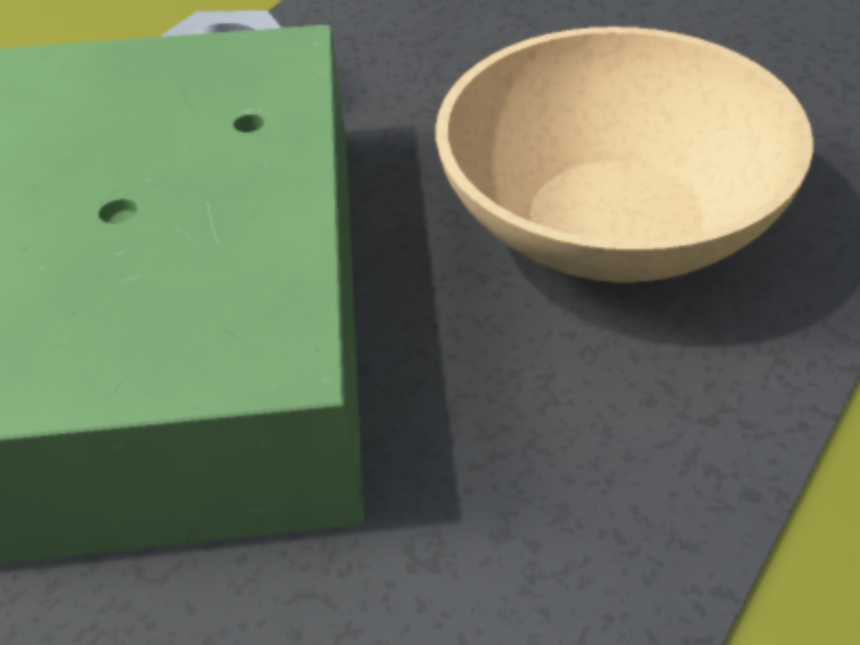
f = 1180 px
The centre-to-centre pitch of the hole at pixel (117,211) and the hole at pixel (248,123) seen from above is 1.7 inches.
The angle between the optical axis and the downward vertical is 45°.
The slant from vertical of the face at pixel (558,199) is 90°.
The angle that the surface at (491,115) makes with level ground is 58°.
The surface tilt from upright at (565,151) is 50°.
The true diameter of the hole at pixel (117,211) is 0.3 inches.
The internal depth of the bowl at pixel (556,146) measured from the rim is 1.2 inches.
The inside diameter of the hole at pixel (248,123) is 0.3 inches.
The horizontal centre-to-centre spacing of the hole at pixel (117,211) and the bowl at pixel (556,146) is 4.9 inches.
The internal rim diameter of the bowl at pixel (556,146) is 3.5 inches.
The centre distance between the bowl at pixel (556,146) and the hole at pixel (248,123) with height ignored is 3.7 inches.
